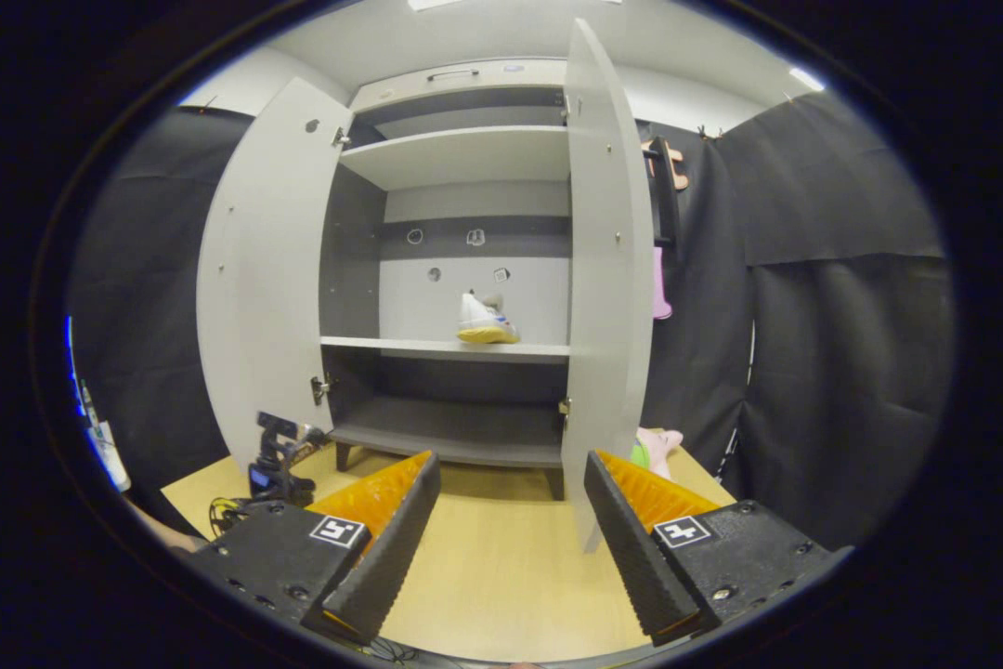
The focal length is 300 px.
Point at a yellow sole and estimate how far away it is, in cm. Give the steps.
Position in the image: (480, 335)
Edge pixels: (458, 335), (510, 335)
Apparent size = 510 - 458 = 52 px
Real size: about 7.6 cm
Depth = focal length * real size / apparent size = 300 * 7.6 / 52 = 43.8 cm
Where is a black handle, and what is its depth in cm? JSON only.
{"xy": [657, 154], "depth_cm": 19.2}
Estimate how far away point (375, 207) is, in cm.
63.8
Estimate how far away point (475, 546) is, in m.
0.354
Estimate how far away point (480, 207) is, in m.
0.686
